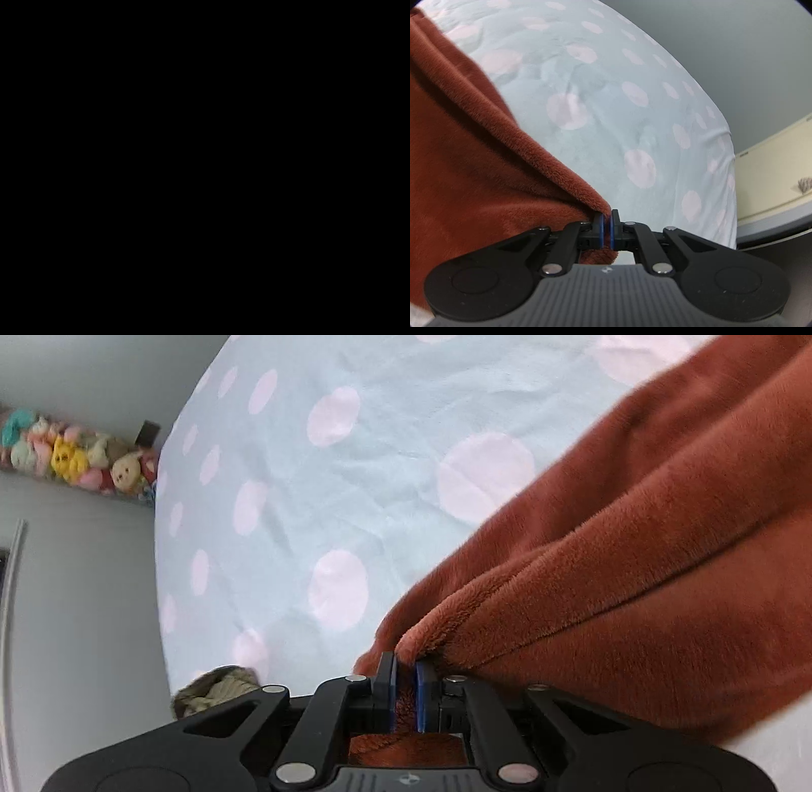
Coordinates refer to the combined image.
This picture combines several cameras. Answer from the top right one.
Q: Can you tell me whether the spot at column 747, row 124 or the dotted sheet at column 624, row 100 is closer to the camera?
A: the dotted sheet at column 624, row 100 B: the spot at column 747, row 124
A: A
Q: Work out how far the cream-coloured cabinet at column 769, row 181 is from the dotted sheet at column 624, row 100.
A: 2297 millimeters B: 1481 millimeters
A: B
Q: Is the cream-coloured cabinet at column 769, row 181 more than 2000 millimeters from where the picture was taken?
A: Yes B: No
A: B
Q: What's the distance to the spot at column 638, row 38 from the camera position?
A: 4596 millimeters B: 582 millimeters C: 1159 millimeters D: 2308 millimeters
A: B
